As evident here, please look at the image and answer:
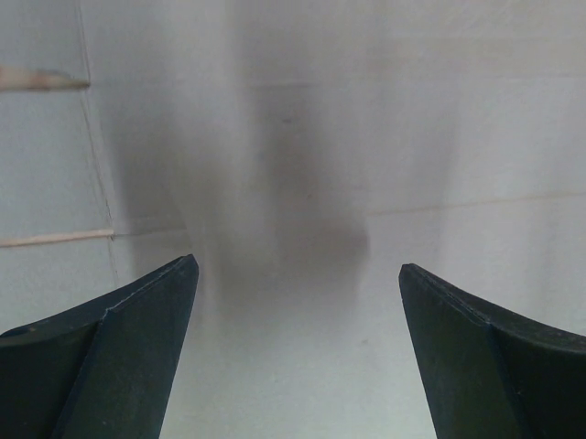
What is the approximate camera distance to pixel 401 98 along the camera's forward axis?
164 mm

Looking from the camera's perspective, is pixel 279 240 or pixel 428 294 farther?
pixel 279 240

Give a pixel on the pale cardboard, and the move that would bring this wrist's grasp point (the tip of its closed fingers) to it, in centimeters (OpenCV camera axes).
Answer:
(302, 137), offset (0.3, -5.6, 1.0)

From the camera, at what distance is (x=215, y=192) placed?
6.18 inches

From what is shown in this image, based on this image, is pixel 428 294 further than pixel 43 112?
No

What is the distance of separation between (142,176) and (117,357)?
0.280 ft

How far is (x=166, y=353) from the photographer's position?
0.386 feet

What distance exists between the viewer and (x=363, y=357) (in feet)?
0.616

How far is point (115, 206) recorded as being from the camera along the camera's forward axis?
15.0cm

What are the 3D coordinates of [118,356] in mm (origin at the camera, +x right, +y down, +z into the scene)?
(-44, 33, 87)

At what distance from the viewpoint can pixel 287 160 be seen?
0.160 meters

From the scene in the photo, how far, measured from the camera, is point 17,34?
0.132 metres

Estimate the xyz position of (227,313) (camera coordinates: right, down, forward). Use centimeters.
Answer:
(-3.4, 4.3, 16.9)

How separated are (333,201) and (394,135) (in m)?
0.042

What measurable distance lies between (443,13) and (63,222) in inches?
7.49

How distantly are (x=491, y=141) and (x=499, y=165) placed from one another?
0.013 m

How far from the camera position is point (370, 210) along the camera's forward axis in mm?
172

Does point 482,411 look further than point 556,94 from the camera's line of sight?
No
